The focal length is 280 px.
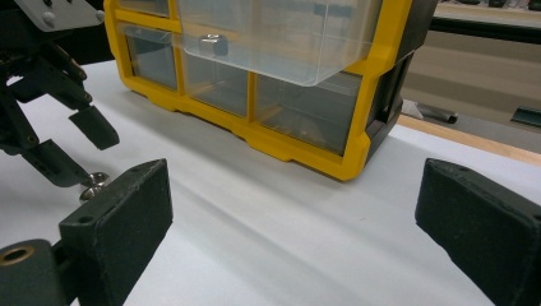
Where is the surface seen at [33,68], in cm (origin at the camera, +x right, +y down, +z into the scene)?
(-18.1, -6.5, 21.1)

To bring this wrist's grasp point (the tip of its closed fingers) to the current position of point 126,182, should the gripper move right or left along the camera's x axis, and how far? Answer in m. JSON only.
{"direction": "left", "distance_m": 0.049}

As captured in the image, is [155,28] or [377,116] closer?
[377,116]

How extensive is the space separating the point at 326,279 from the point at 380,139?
0.172m

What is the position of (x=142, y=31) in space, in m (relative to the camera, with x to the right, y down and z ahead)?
(-0.166, -0.159, 0.359)

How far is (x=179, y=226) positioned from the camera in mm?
216

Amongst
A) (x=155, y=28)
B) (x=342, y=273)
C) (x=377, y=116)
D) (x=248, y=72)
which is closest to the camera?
(x=342, y=273)

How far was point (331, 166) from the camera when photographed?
264mm

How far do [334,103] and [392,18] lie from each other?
0.082 m

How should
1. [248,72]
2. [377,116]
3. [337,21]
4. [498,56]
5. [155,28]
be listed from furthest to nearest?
[498,56]
[155,28]
[248,72]
[377,116]
[337,21]

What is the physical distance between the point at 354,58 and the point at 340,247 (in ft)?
0.453

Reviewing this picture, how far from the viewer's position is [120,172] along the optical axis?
266 millimetres

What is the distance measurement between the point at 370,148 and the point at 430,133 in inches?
8.11

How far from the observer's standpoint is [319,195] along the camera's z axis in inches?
10.06

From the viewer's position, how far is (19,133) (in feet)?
0.599

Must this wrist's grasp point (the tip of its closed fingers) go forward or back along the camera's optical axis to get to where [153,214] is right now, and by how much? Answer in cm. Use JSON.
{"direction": "back", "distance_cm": 2.9}

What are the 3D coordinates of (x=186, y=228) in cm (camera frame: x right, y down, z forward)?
(-6.4, 5.9, 21.4)

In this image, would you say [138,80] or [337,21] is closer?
[337,21]

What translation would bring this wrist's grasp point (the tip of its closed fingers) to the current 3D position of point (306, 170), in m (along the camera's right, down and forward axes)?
(0.030, 0.012, 0.177)

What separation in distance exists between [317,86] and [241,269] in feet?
0.528

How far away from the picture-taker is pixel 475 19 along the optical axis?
0.835 metres

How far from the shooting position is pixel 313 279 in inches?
7.21

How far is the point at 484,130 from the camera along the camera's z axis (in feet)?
4.360

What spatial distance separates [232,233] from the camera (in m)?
0.213

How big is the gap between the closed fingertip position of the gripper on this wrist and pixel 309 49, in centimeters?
7.8

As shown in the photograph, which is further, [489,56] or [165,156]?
[489,56]
